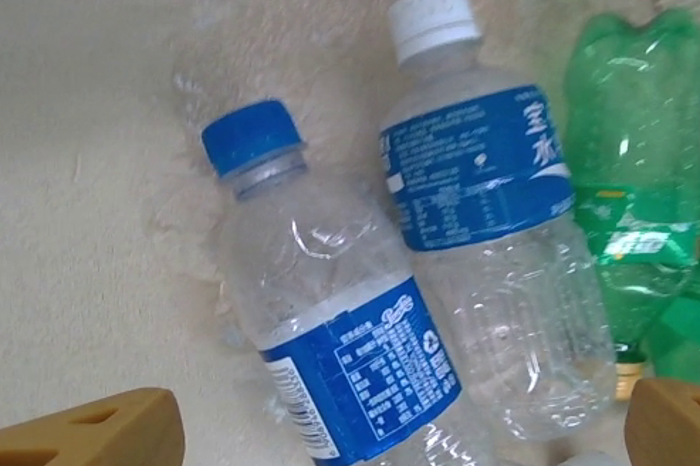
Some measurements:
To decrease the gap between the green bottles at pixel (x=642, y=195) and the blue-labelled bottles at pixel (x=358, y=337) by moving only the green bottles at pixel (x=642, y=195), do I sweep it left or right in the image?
left
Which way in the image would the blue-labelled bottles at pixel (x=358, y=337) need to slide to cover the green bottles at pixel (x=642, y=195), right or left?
right
